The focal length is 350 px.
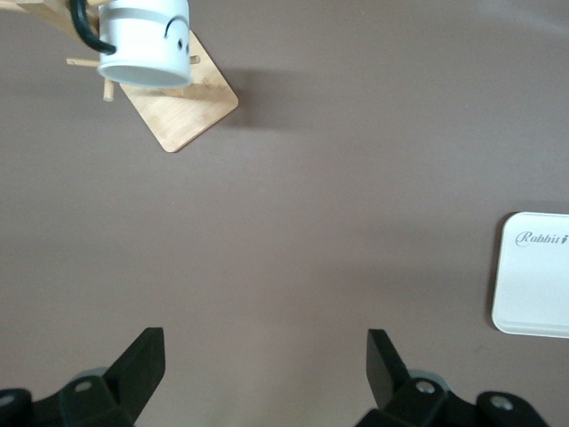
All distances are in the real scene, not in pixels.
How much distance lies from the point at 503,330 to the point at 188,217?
23.98 inches

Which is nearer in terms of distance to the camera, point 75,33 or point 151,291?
point 75,33

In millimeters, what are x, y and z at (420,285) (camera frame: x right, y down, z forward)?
(242, 124, 626)

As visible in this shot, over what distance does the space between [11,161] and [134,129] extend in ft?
0.819

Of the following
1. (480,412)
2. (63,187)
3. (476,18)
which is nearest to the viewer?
(480,412)

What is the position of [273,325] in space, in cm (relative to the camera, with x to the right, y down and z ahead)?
(-2.6, 20.3, 65.0)

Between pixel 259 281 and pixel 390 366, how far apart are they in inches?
21.14

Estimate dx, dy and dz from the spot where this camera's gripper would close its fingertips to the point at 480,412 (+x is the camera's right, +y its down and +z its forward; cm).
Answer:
(6.4, -0.8, -7.0)

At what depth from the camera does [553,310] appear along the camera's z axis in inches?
24.20

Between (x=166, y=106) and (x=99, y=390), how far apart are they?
1.927 feet

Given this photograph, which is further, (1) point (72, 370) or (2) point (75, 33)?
(1) point (72, 370)

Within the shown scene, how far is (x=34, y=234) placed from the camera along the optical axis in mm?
658

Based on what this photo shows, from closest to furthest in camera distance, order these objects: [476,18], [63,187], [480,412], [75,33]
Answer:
1. [480,412]
2. [75,33]
3. [476,18]
4. [63,187]

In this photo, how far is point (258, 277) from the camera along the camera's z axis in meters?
0.642

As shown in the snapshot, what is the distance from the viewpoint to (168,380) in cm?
67.4

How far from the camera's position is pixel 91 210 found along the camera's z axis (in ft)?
2.122

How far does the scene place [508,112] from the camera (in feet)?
1.924

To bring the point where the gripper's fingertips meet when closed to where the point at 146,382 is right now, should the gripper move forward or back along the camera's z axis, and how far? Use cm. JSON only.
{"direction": "back", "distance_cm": 3.1}

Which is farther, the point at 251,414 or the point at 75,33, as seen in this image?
the point at 251,414

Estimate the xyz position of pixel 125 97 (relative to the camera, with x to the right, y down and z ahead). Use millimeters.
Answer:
(-293, -218, 621)

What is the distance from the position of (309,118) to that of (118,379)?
551 millimetres

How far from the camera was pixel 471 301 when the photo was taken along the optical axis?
624 mm

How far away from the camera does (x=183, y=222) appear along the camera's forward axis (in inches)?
25.17

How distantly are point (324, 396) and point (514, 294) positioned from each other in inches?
15.66

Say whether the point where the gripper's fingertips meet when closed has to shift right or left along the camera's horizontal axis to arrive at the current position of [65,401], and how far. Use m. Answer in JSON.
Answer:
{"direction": "left", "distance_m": 0.054}

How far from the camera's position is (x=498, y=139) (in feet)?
1.943

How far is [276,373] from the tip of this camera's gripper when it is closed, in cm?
54.9
